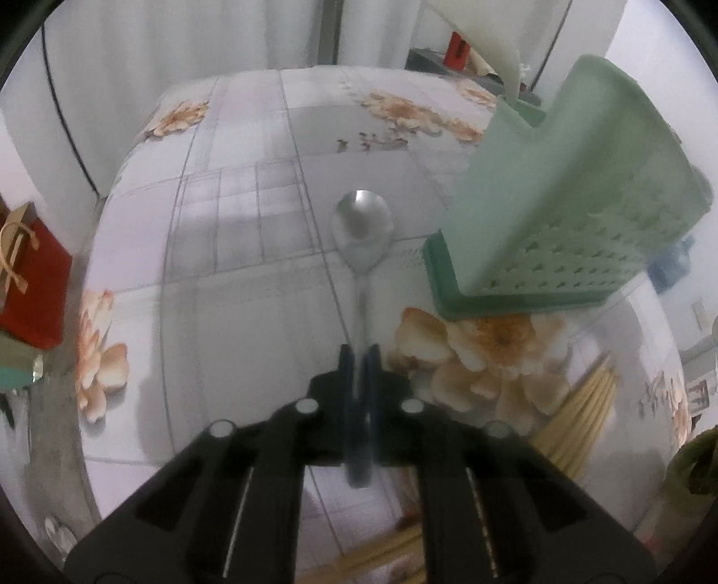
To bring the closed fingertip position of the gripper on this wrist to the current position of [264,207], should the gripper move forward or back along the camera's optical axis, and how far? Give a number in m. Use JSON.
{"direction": "forward", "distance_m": 0.040}

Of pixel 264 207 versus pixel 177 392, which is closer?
pixel 177 392

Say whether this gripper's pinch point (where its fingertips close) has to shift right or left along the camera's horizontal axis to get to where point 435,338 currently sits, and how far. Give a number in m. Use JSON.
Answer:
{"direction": "right", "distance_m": 0.041}

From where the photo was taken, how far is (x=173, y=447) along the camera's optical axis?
0.09m

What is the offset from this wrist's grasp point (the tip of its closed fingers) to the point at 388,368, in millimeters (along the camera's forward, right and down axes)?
(1, 14, 6)

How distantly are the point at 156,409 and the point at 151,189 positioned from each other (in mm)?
170

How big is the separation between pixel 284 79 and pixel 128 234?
0.30 m

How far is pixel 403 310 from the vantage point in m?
0.15

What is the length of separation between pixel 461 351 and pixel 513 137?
0.11 meters

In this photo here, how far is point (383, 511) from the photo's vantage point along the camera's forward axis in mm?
95

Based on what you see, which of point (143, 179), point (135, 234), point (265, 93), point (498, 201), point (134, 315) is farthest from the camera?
point (265, 93)

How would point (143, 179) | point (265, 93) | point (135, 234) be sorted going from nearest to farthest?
1. point (135, 234)
2. point (143, 179)
3. point (265, 93)

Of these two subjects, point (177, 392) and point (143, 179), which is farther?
point (143, 179)

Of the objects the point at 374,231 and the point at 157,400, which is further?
the point at 374,231

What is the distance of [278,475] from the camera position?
51 millimetres

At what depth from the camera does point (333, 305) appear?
5.65 inches

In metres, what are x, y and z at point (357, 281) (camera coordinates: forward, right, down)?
(0.153, -0.002, -0.002)

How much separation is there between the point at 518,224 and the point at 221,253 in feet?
0.50

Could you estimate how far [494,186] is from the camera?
0.321 feet

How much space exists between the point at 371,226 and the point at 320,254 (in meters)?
0.04

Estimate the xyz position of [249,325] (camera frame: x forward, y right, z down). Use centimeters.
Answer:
(13.1, -5.6, 2.0)

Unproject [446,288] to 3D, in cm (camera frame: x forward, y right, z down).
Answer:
(14.2, 4.6, 0.1)

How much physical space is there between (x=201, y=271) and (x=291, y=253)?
5.5cm

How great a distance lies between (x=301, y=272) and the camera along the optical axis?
15.0 centimetres

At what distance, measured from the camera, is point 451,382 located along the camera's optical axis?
13.1 cm

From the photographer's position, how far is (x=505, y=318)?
0.15 m

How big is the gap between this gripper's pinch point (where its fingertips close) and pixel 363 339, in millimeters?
10
